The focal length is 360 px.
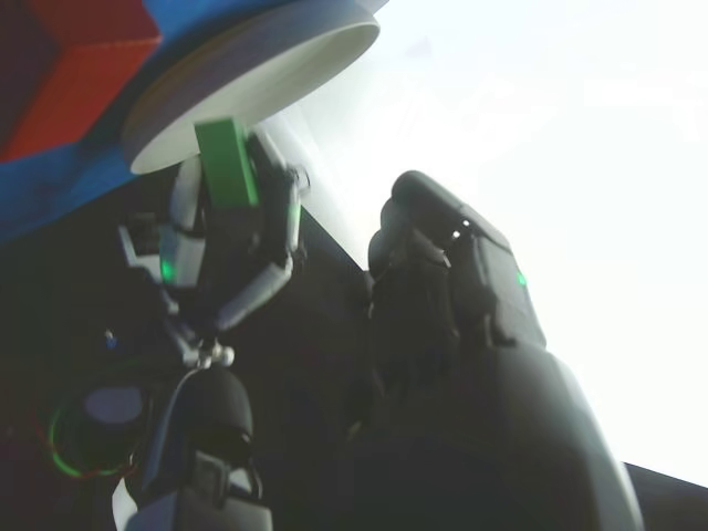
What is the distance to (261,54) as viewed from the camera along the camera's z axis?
0.557 feet

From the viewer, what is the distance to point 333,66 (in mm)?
310

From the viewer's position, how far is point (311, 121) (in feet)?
1.676
